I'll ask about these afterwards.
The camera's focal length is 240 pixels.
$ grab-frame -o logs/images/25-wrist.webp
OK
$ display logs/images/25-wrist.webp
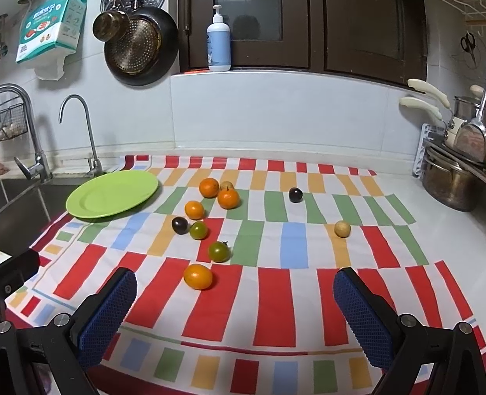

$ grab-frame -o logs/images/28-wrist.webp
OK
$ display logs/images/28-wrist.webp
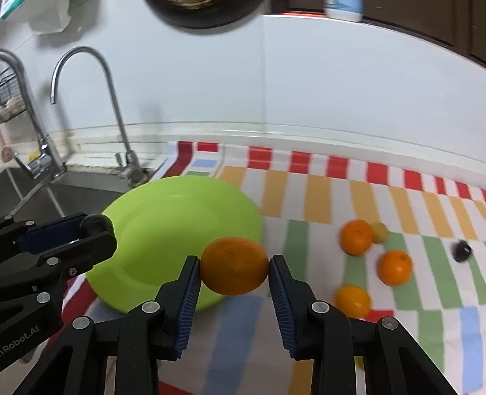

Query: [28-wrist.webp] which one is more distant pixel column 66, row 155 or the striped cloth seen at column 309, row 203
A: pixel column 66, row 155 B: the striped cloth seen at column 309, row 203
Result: A
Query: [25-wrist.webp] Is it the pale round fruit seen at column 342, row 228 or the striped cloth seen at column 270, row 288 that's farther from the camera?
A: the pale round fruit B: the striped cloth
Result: A
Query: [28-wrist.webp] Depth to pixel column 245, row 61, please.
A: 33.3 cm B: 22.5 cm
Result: A
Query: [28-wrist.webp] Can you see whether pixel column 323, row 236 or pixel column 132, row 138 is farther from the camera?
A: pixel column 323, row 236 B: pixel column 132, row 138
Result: B
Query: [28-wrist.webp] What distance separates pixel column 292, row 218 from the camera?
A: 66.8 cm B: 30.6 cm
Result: B
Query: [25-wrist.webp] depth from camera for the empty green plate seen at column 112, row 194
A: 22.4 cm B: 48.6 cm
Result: B
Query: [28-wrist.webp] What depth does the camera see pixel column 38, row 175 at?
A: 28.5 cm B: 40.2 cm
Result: B
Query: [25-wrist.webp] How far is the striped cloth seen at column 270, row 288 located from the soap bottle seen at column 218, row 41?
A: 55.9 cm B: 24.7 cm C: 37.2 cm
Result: A
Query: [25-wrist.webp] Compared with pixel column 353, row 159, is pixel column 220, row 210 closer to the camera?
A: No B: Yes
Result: B
